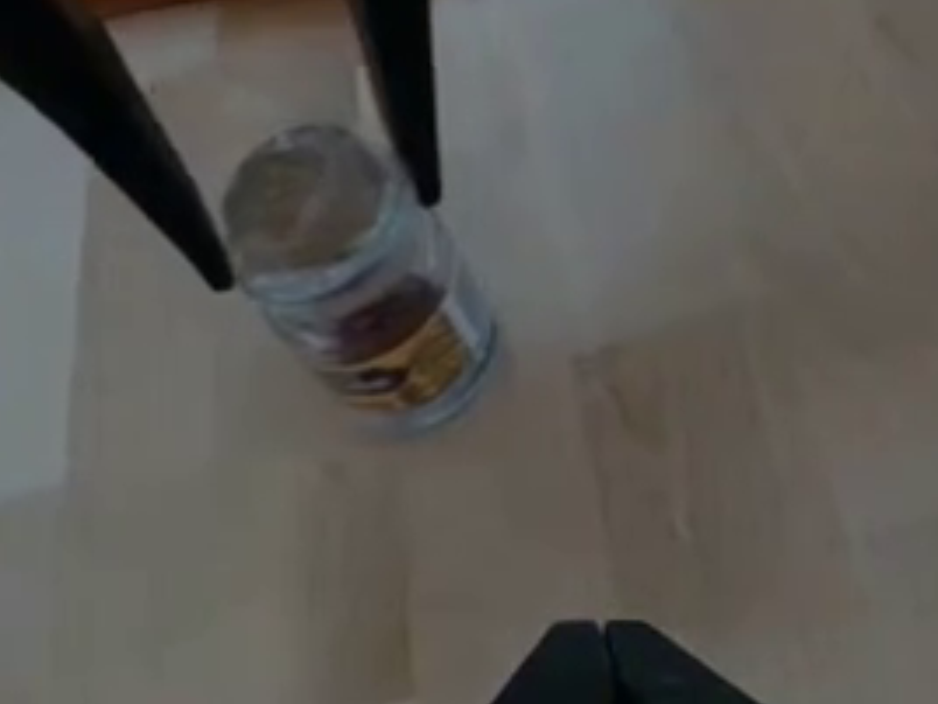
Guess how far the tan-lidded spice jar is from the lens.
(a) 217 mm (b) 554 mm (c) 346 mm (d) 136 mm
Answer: a
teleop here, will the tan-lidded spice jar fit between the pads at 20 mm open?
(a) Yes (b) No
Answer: b
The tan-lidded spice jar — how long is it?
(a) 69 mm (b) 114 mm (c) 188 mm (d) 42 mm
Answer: a
